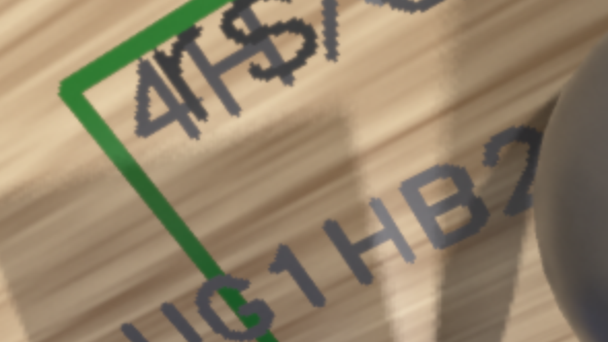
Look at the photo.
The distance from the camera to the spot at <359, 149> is 4.3 in.
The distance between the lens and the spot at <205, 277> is 4.6 in.
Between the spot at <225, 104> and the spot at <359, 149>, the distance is 0.8 in.
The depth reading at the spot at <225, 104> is 4.0 in.
